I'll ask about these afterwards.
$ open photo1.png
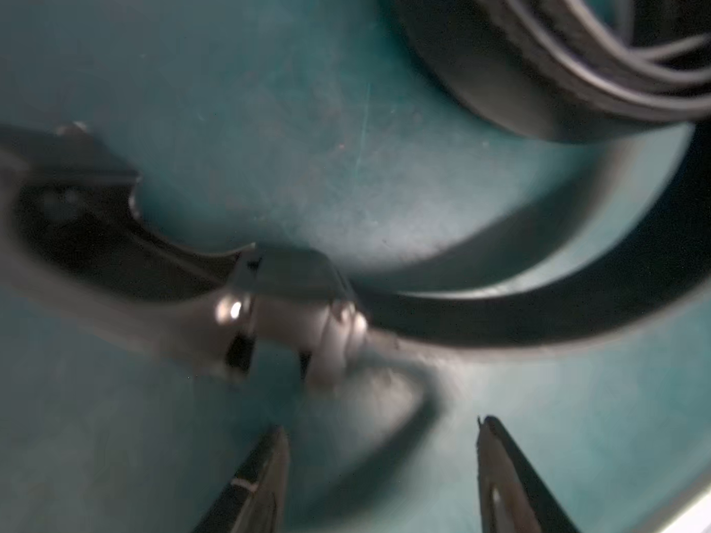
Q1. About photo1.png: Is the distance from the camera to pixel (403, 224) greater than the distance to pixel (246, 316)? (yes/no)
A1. Yes

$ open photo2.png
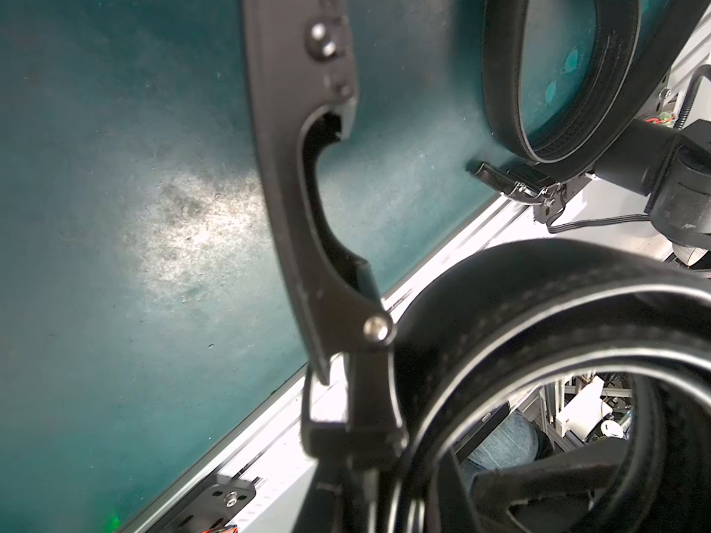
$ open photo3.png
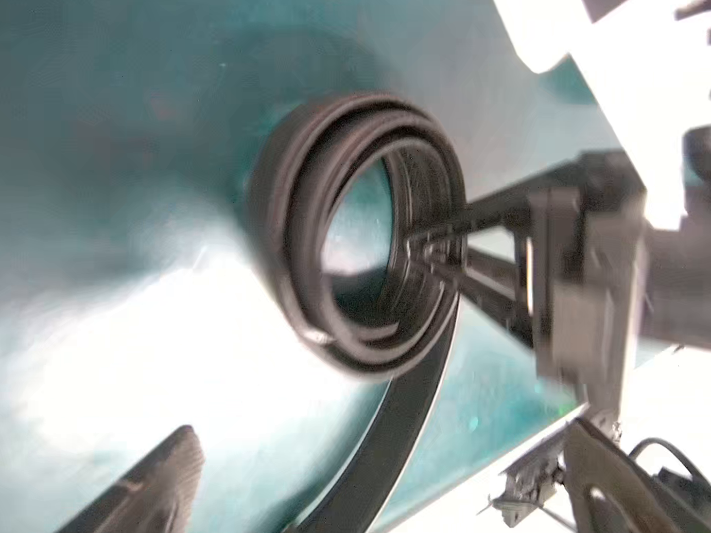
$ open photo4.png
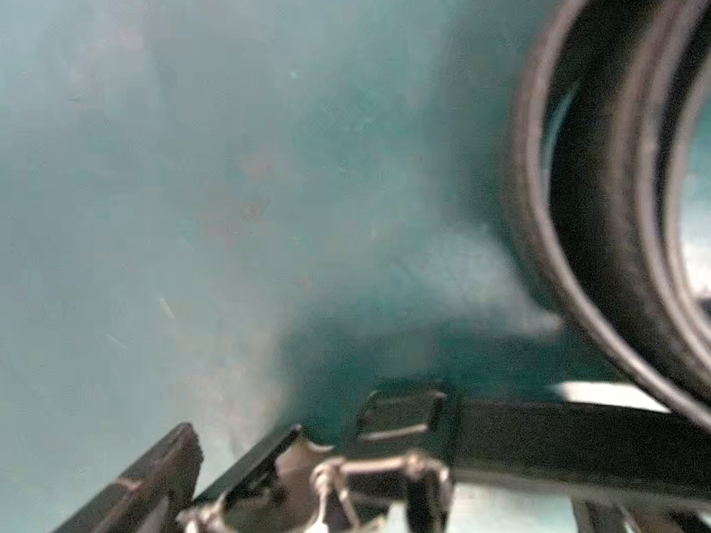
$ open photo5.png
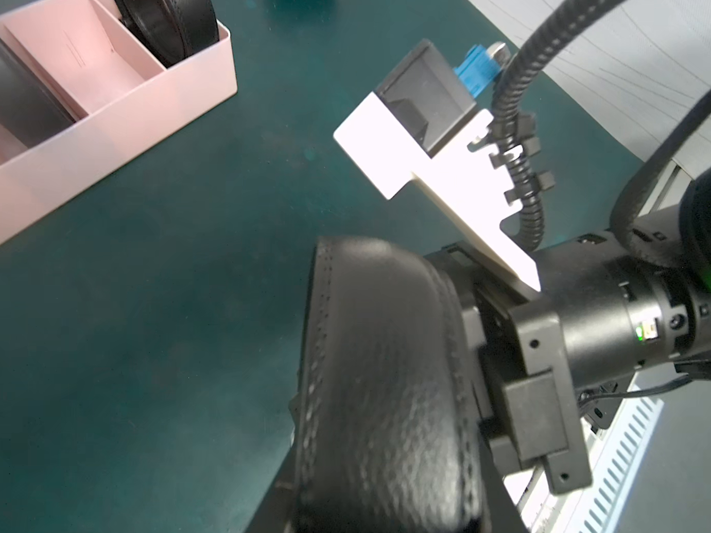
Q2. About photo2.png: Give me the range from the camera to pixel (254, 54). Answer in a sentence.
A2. The range from the camera to pixel (254, 54) is 2.4 inches.

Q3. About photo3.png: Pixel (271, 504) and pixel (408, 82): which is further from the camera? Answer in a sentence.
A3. From the camera's viewpoint, the farther of pixel (271, 504) and pixel (408, 82) is pixel (271, 504).

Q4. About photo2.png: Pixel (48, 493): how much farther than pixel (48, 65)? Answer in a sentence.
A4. The depth of pixel (48, 493) minus the depth of pixel (48, 65) comes out to 4.3 inches.

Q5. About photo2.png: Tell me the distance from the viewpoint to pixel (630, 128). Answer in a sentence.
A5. Measured from the camera, pixel (630, 128) is 12.4 inches away.

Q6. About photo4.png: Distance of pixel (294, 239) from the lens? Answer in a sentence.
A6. The range from the camera to pixel (294, 239) is 4.3 inches.

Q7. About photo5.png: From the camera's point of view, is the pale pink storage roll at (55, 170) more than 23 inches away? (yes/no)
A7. No

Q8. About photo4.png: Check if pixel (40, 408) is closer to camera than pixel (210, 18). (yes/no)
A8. No

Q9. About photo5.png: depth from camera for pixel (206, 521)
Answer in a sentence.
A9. The distance from the camera to pixel (206, 521) is 11.0 inches.

